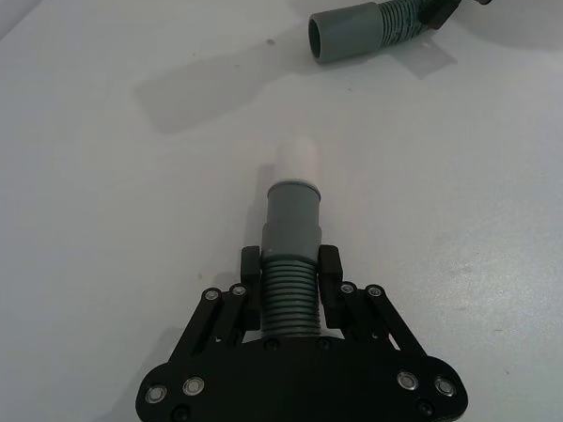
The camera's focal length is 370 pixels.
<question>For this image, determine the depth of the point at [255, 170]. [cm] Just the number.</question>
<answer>21.1</answer>
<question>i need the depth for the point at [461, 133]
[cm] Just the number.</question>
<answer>22.1</answer>
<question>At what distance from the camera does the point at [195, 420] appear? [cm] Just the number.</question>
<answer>9.3</answer>
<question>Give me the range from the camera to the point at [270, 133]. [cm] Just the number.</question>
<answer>22.2</answer>
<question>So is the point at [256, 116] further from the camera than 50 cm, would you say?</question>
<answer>no</answer>
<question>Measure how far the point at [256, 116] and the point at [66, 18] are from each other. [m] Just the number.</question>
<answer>0.165</answer>
